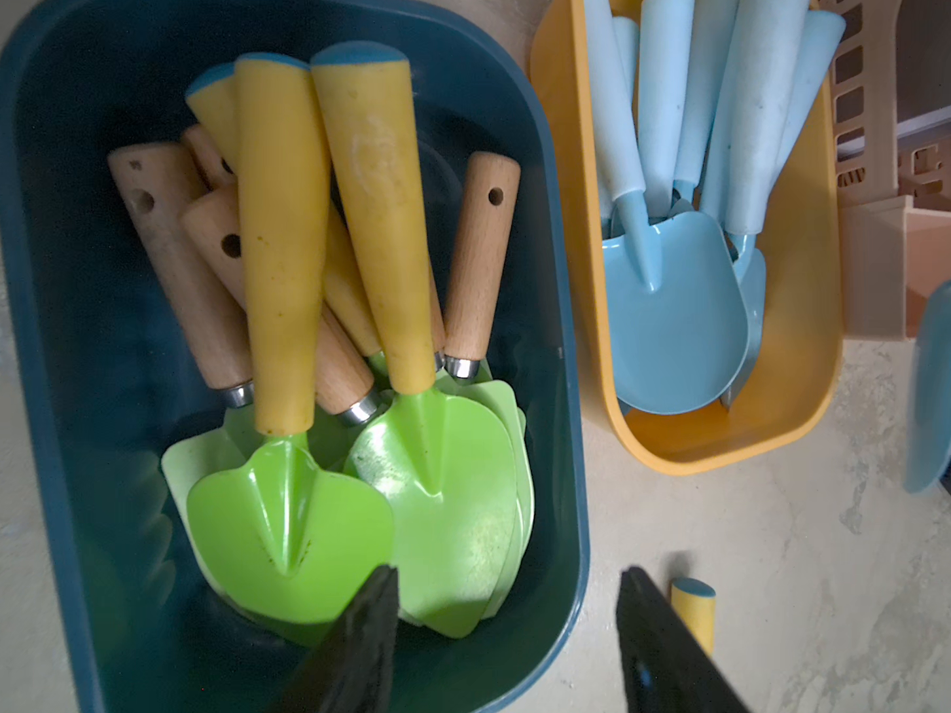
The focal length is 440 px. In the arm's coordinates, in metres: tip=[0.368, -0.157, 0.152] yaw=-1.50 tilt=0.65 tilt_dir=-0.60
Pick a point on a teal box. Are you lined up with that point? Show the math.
Teal box: pixel (575, 433)
Where the gripper would land, going straight down: (420, 479)
Error right in the image: about 0.055 m
Error up in the image: about 0.017 m
Image right, in the arm's axes = (cos(yaw), sin(yaw)) = (cos(-1.50), sin(-1.50)) = (0.071, -0.997)
Image up, in the arm's axes = (-sin(yaw), cos(yaw)) = (0.997, 0.071)
Move = error right * image right + error up * image up = 0.055 * (0.071, -0.997) + 0.017 * (0.997, 0.071) = (0.021, -0.054) m
Goal = tip + move = (0.368, -0.157) + (0.021, -0.054) = (0.389, -0.211) m
Distance to move = sqrt(0.021^2 + (-0.054)^2) = 0.058 m
Lined up (within 0.02 m)? 0.058 >= 0.02, so no
